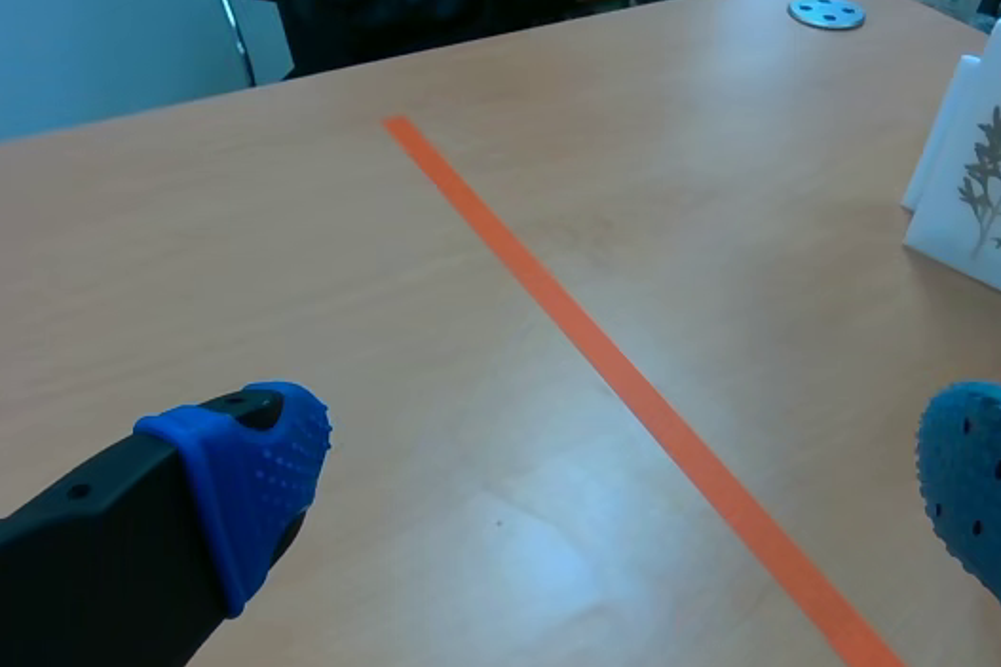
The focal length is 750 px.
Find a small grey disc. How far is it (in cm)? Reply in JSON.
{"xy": [831, 14], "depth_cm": 69.0}
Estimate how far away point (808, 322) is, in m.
0.42
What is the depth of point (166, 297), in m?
0.41
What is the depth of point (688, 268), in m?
0.45
